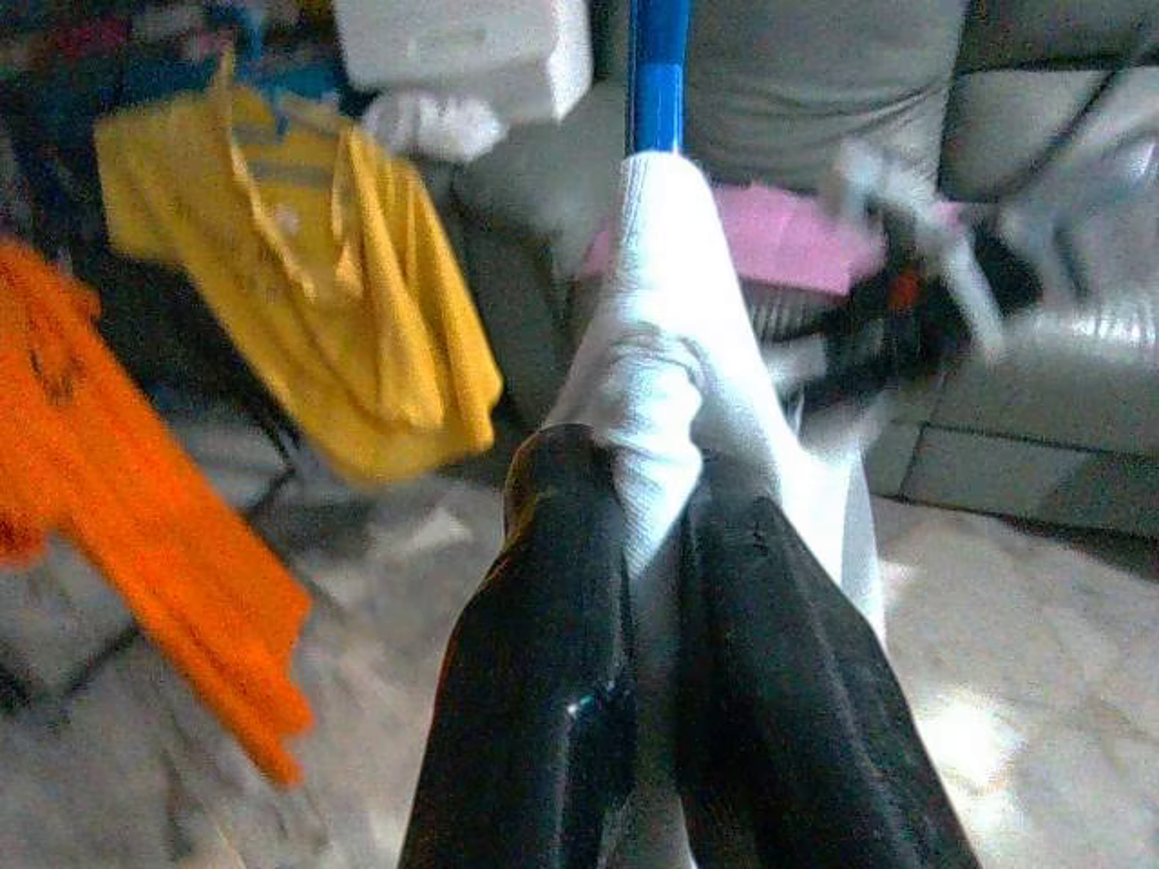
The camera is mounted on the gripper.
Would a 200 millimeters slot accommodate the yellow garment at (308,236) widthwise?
No

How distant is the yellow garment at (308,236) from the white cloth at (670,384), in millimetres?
889

